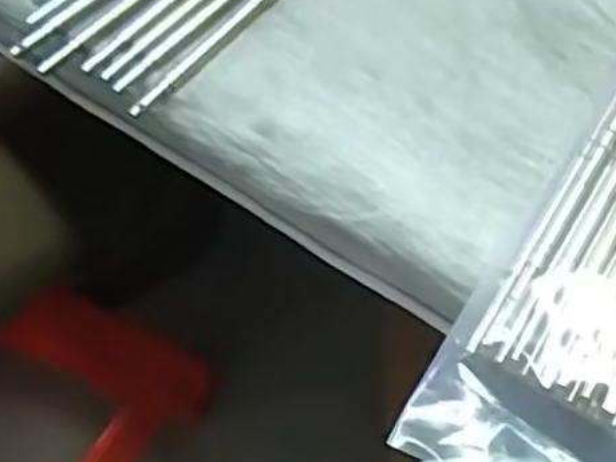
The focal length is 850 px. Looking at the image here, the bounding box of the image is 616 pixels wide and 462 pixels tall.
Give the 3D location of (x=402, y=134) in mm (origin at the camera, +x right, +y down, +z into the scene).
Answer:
(44, -42, 379)

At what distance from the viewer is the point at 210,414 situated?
1.187 m

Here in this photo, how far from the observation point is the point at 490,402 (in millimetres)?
311

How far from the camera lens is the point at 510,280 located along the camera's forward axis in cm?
33.6

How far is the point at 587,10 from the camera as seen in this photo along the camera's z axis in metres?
0.403

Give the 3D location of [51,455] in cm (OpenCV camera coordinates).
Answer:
(-32.0, 29.9, 118.4)

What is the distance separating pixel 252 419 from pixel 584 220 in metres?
0.921

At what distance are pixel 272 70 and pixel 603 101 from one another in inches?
6.03

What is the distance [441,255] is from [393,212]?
2.8 centimetres

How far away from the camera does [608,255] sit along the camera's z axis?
32.8cm

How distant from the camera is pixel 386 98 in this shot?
0.391 meters

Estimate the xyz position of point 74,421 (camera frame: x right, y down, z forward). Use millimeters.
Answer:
(-293, 255, 1192)

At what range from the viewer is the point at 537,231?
34.0 cm

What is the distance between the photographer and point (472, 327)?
33.0cm

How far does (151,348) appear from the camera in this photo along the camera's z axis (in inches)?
41.27
